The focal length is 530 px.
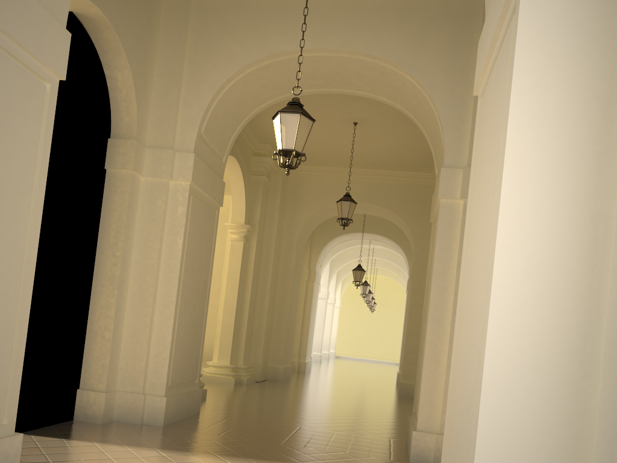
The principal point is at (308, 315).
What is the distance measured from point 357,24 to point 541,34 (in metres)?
5.49

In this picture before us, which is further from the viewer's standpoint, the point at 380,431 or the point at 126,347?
the point at 380,431

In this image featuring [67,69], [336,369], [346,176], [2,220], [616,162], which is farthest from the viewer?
[336,369]

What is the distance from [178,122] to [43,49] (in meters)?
3.50

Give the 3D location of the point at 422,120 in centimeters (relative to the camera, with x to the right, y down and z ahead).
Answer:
(178, -306, 827)

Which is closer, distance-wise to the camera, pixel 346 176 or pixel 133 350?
pixel 133 350

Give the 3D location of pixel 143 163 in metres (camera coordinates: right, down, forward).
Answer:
(-2.40, -2.21, 7.69)

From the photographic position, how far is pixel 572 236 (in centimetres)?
264

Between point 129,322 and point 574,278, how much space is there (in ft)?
21.0

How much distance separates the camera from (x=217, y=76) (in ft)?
25.4

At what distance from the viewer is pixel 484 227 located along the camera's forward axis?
311 centimetres

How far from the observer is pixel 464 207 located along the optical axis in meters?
7.03

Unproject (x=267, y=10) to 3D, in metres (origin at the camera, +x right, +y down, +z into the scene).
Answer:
(-0.59, -4.44, 7.69)

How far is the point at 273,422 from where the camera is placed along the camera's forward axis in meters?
8.92

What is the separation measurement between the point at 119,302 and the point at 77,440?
205cm

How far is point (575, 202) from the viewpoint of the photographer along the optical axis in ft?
8.68

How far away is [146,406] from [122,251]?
2.25m

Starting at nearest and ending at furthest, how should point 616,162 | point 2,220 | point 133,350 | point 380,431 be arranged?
point 616,162
point 2,220
point 133,350
point 380,431

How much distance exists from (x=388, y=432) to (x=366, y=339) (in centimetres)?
3320

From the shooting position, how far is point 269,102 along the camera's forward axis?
8.97m

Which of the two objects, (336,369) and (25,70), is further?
(336,369)

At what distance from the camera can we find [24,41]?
4.17 m

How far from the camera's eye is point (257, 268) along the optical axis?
14933 mm
